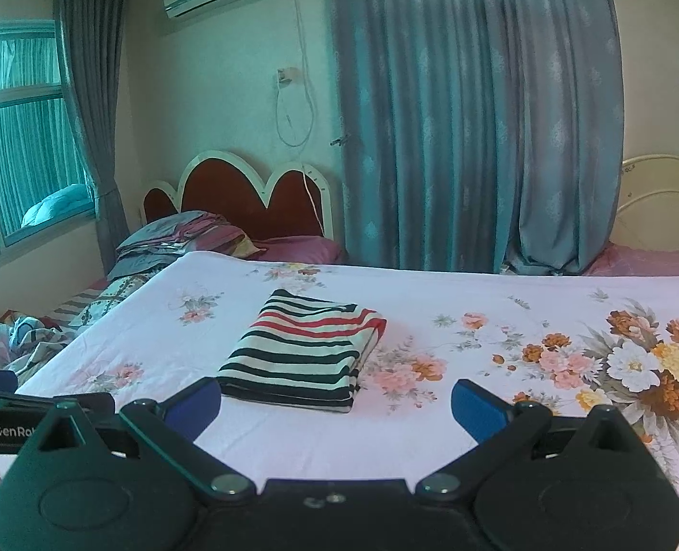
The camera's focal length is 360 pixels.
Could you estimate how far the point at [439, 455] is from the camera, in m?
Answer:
0.398 meters from the camera.
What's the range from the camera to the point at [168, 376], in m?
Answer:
0.558 meters.
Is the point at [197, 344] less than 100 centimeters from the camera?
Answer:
Yes.
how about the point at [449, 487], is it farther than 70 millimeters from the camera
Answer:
No.
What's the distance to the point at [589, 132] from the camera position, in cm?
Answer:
135.5 centimeters.
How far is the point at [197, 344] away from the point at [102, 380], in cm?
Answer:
Straight line: 20.7 centimeters.
